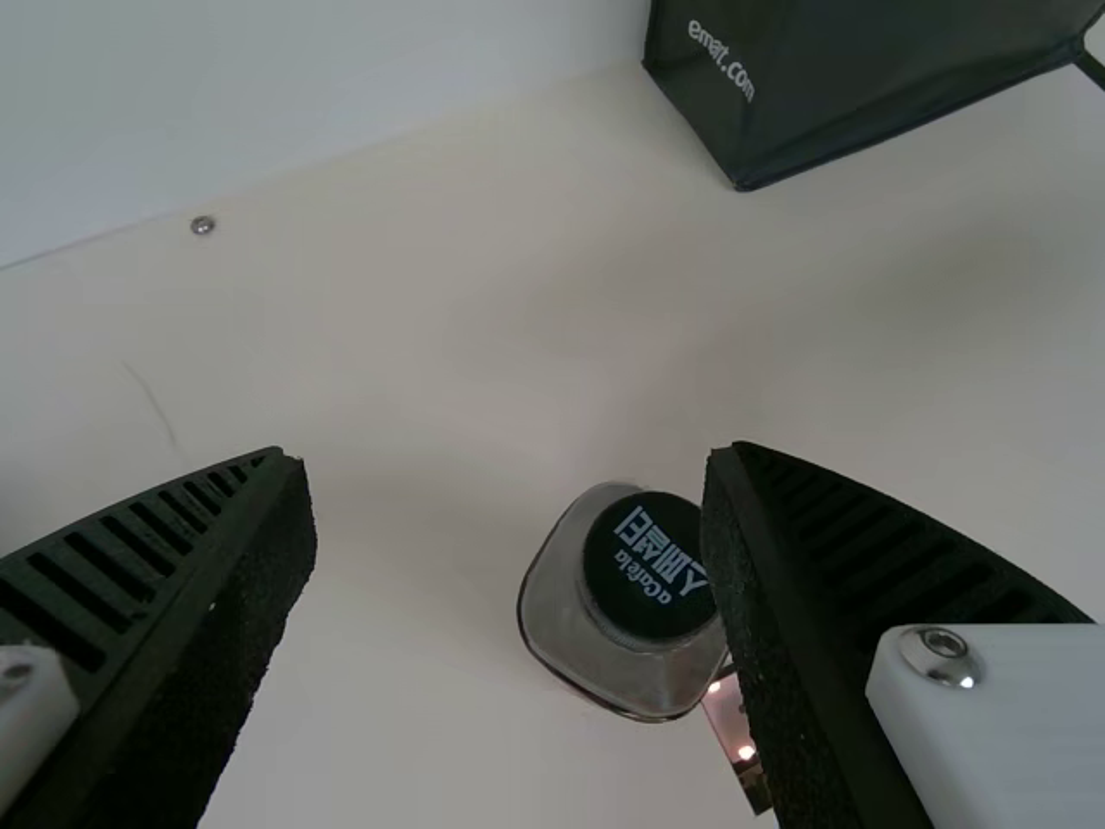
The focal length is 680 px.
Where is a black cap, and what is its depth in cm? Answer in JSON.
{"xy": [643, 562], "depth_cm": 17.0}
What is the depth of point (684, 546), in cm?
17.2
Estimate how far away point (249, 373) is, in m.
0.38
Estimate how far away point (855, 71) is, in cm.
38.2
